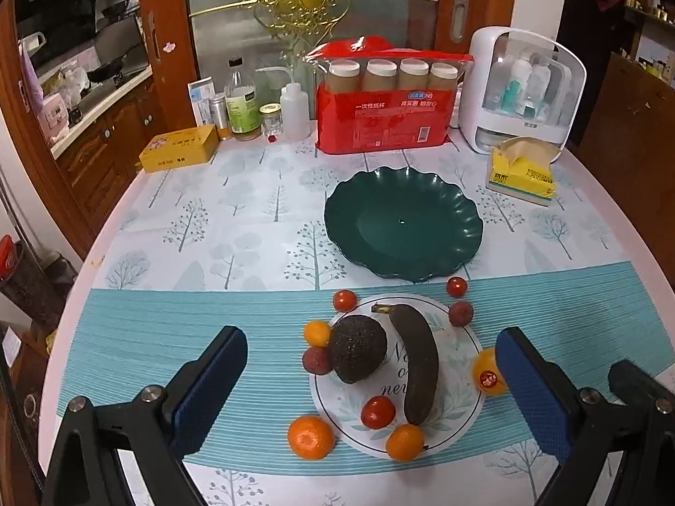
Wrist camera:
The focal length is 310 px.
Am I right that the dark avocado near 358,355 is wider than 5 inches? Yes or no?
No
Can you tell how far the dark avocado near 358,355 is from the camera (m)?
It's 0.281 meters away.
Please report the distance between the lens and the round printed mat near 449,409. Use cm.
It's roughly 28.8 centimeters from the lens.
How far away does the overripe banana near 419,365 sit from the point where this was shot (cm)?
29.5 centimeters from the camera.
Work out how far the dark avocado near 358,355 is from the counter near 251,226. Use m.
Roughly 0.286 meters in a straight line.
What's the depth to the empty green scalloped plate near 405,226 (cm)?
I'd say 46.3 centimeters.
